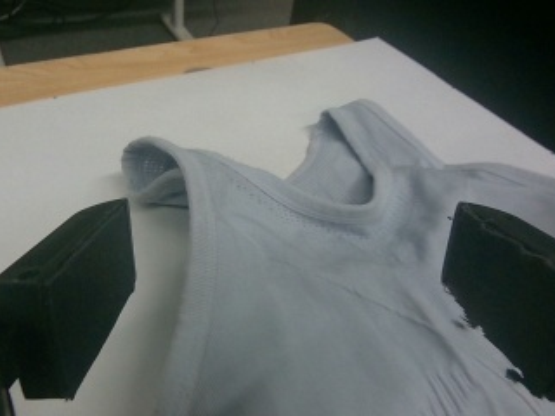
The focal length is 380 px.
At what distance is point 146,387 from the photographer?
7.02 inches

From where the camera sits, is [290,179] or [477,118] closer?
[290,179]

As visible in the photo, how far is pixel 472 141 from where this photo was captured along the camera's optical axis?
0.381 meters

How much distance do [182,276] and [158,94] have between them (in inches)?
7.49

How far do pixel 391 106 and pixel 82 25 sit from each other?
1.694 metres

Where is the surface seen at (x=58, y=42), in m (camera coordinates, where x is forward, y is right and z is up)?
(1.474, -0.895, 0.676)

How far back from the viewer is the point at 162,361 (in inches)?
7.38

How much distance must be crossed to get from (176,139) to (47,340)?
0.254 metres

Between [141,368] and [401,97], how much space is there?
0.362 meters

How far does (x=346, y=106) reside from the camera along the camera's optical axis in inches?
14.54

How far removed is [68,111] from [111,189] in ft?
0.319

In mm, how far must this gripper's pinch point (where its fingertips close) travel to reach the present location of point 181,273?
131

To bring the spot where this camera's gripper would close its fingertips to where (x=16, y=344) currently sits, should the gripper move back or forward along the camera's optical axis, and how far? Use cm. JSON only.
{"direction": "back", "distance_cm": 5.1}

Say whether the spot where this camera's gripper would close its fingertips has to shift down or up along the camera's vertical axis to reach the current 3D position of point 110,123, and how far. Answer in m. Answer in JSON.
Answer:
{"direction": "up", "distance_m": 0.070}

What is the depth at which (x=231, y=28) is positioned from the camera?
184.4 cm

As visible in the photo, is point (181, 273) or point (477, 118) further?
point (477, 118)

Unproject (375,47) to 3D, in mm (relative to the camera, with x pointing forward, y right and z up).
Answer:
(482, 123, 203)

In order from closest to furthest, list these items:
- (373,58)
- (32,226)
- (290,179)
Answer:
(32,226), (290,179), (373,58)

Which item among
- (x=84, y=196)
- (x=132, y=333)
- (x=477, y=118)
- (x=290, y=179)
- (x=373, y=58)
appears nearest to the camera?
(x=132, y=333)

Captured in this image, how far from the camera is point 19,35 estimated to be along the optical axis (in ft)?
4.776

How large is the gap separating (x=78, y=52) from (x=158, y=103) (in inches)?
56.06

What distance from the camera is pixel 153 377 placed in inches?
7.16

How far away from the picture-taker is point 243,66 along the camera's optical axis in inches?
15.58

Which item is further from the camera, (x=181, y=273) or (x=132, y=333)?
(x=181, y=273)

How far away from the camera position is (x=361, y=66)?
0.443 metres

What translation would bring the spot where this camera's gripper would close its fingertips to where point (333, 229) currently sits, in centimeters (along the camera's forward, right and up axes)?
(13.4, 3.3, -1.2)

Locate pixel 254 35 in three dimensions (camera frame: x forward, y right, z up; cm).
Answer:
(49.1, -3.1, 22.6)
